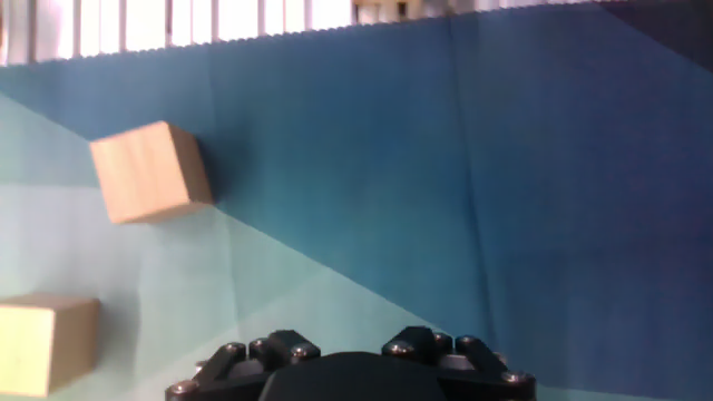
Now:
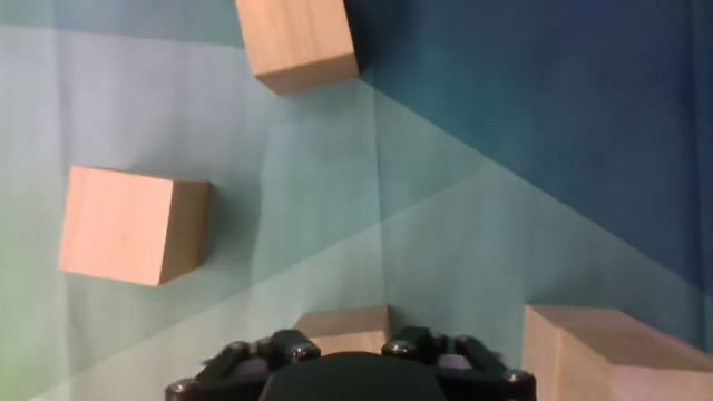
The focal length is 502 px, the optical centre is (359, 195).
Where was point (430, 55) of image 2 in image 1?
[272, 180]
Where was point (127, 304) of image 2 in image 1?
out of view
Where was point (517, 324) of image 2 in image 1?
out of view
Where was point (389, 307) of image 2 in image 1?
out of view
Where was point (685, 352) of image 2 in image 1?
out of view
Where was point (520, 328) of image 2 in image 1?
out of view
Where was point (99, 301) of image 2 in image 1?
out of view
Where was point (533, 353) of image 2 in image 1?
out of view
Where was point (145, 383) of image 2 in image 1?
out of view
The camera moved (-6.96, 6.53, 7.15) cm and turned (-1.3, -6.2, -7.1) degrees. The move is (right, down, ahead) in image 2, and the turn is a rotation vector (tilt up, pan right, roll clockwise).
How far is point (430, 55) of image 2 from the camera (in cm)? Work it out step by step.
Same point in image 1: (272, 180)
Lens distortion: small
Corrected for the turn = (272, 180) rotated by (1.3, 6.2, 7.1) degrees = (330, 162)
Parallax in y = 162 − 55 = 107 px
Pixels from centre = 162 − 195 = -33 px
Depth = (focal length × move down − pixels from centre × move ahead) / parallax = (502 × 6.53 − (-33) × 7.15) / 107 = (3278.06 − (-235.95)) / 107 = 3514.01 / 107 = 32.8 cm
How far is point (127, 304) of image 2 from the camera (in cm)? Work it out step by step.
Same point in image 1: out of view, so can't triangulate
Depth ≈ 34.3 cm
